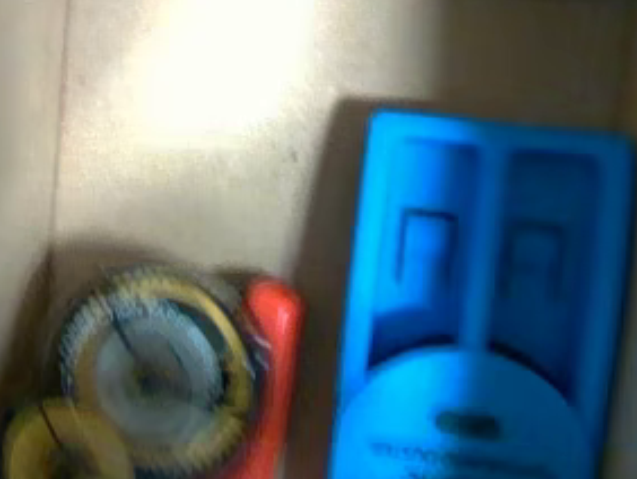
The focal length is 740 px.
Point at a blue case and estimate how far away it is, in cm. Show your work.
Position in the image: (491, 236)
Edges: (337, 391), (604, 424)
Size in the image = sqrt((604 - 337)^2 + (424 - 391)^2) = 269 px
True size: about 5.2 cm
Depth = focal length * true size / size in the image = 740 * 5.2 / 269 = 14.3 cm
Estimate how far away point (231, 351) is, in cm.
14.8
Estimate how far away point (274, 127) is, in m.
0.17
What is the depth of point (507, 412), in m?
0.14
